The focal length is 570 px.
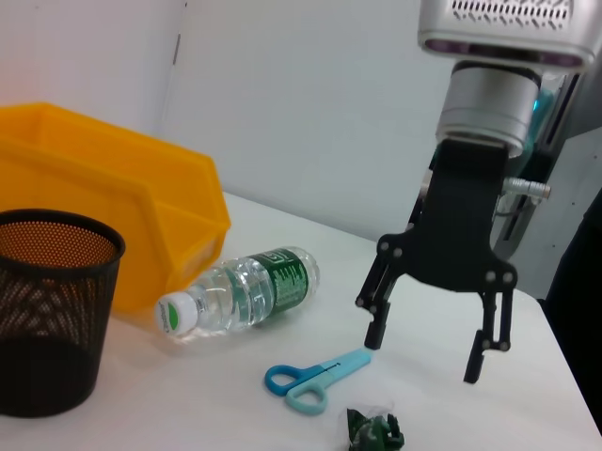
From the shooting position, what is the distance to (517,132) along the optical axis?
1.148ft

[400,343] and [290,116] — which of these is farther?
[290,116]

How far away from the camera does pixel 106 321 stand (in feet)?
1.204

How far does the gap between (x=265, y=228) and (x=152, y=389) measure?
0.385 meters

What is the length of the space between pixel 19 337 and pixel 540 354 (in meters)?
0.526

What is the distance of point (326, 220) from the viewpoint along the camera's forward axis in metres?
0.856

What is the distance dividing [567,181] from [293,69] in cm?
142.8

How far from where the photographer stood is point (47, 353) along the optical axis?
337 millimetres

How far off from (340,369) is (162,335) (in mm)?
148

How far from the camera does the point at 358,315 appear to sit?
0.597 meters

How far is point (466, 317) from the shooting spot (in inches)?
26.36

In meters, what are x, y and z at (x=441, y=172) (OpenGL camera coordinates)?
(0.093, 0.035, -0.365)

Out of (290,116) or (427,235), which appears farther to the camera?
(290,116)

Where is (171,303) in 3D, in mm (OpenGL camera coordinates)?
(-92, -56, -430)

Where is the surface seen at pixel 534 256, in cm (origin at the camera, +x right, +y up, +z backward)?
(82.8, -9.7, -199.4)

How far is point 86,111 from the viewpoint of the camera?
65.6cm

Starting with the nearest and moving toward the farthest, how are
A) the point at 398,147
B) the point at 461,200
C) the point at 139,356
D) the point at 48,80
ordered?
1. the point at 461,200
2. the point at 139,356
3. the point at 48,80
4. the point at 398,147

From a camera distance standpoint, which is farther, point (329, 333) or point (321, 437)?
point (329, 333)

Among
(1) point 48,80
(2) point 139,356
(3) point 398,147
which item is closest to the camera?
(2) point 139,356

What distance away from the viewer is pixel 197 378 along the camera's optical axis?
1.392 feet

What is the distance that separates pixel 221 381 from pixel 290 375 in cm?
5.9

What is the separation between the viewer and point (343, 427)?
1.370 feet

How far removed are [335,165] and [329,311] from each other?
0.304m
